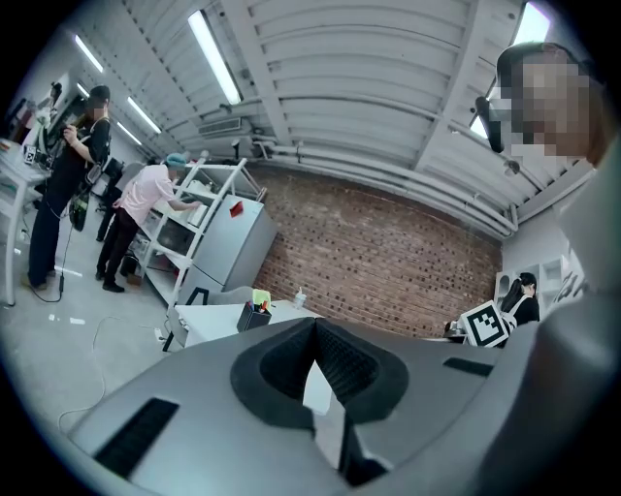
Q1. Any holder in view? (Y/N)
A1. Y

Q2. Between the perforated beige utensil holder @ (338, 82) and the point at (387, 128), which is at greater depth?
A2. no perforated beige utensil holder in this image

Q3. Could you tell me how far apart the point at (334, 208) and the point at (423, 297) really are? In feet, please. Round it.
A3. around 5ft

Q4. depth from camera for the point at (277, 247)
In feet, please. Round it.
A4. around 6ft

